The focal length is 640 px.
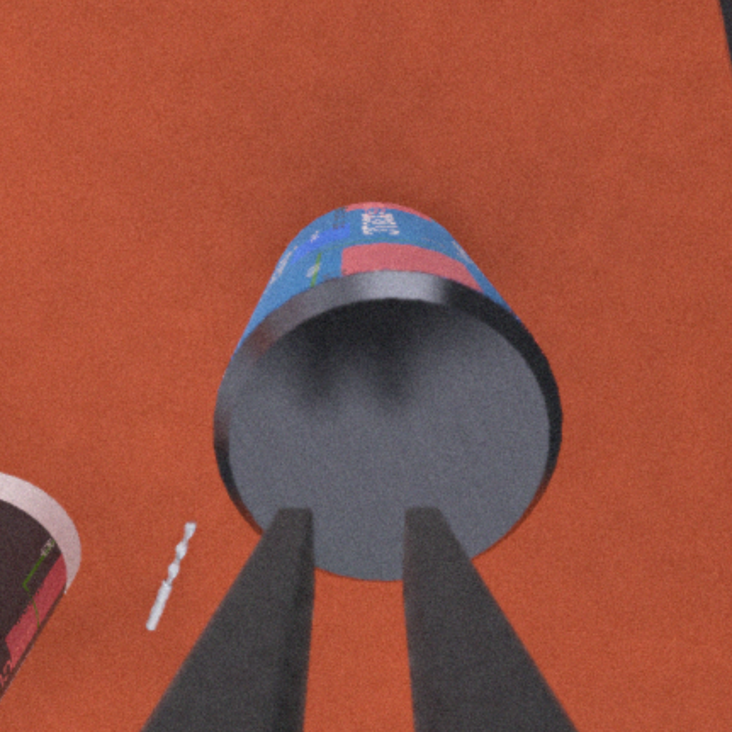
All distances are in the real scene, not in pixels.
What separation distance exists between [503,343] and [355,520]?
1.94 inches

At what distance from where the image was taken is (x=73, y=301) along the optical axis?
0.231 m

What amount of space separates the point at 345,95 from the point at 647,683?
0.297 m

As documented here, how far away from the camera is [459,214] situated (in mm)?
223

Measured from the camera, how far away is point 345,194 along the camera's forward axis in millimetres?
220

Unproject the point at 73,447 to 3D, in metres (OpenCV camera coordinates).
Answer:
(-0.115, 0.032, 0.253)

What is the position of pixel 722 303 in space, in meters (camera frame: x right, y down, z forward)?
(0.131, -0.023, 0.236)

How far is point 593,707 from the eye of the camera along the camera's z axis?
1.018 feet

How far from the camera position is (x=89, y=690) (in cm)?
29.9

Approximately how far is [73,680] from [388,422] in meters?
0.260

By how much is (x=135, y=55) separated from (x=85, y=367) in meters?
0.109

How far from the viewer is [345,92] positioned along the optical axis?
0.685 feet

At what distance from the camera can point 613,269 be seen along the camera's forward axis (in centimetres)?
23.1

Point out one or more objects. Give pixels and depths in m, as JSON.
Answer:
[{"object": "can", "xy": [386, 394], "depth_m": 0.127}]

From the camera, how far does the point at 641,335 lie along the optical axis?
240 millimetres
